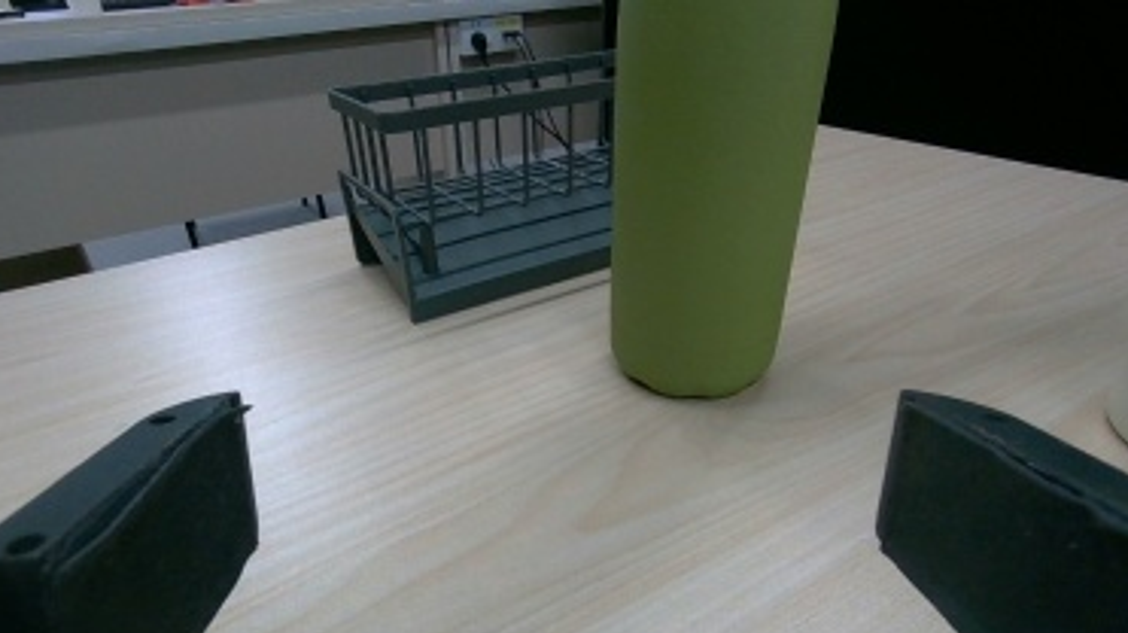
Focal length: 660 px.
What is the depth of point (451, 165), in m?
1.75
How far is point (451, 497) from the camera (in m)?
0.23
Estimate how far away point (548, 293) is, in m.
0.36
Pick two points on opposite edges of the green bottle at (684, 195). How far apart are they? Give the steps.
Actual size ≈ 6.5 cm
Endpoints: (616, 193), (801, 199)
Size in pixels = √((801 − 616)² + (199 − 193)²) = 185 px
